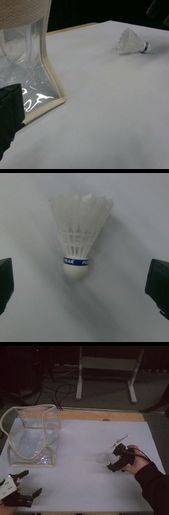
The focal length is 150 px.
[request] Figure out the depth difference between point (144,210) and the closer shuttlecock at (78,248)
(A) 50 mm
(B) 30 mm
(C) 83 mm
[reply] A
[request] Compute the depth of point (92,257) in camera coordinates.
(A) 801 mm
(B) 179 mm
(C) 378 mm
(D) 84 mm
[reply] B
[request] Tell me the distance from the camera to point (48,334).
(A) 557 mm
(B) 301 mm
(C) 163 mm
(D) 1030 mm
[reply] C
[request] Distance of point (167,334) relative to the shuttlecock at (78,248)?
(A) 139 mm
(B) 248 mm
[reply] A
